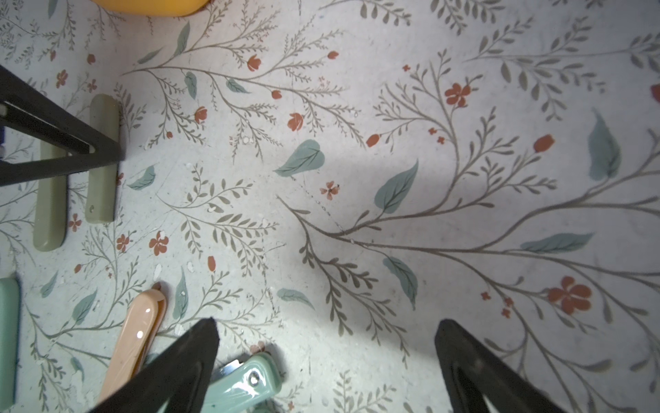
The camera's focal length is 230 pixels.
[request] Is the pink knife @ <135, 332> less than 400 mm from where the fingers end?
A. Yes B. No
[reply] A.
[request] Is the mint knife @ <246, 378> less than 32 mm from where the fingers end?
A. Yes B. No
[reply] B.
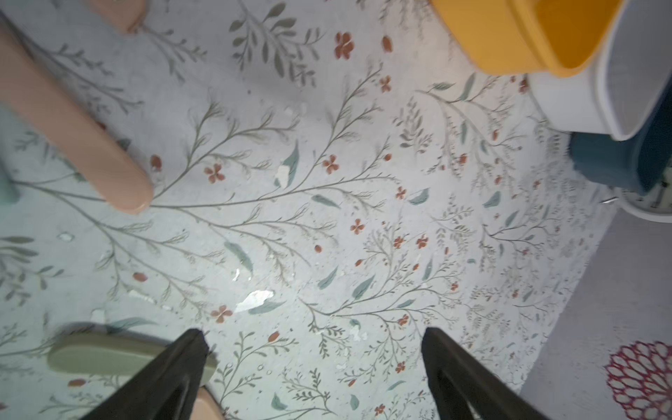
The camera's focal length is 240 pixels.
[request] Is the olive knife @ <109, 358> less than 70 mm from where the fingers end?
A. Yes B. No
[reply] B.
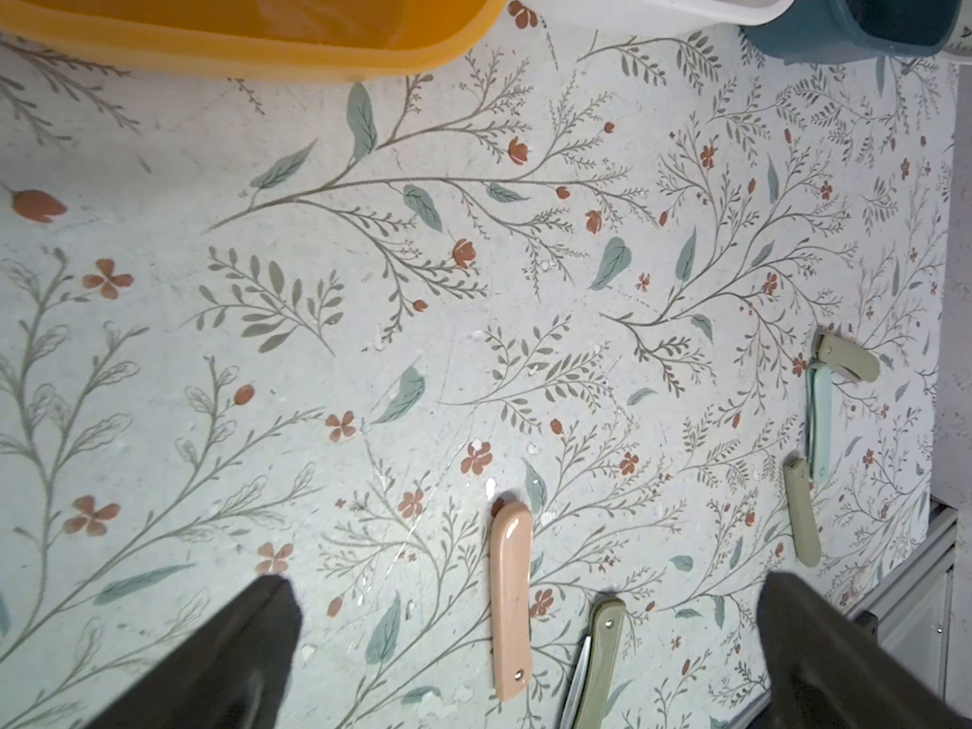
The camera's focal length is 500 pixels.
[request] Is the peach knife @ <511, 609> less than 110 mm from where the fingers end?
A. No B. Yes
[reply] A.
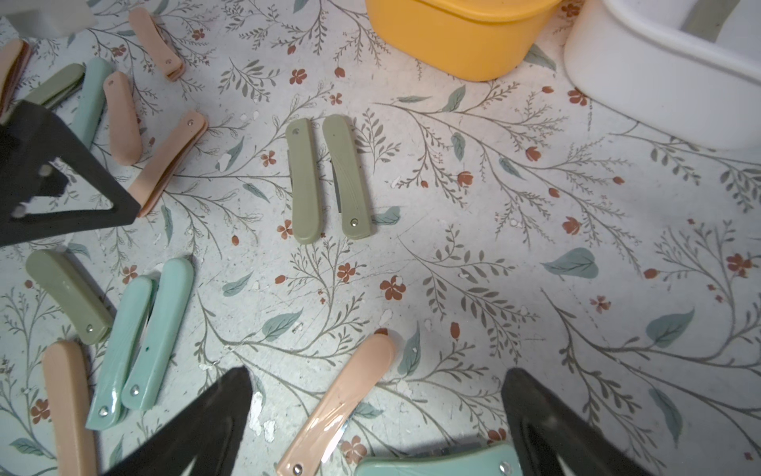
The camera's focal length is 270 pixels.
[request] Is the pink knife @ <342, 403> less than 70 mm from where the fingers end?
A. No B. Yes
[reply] A.
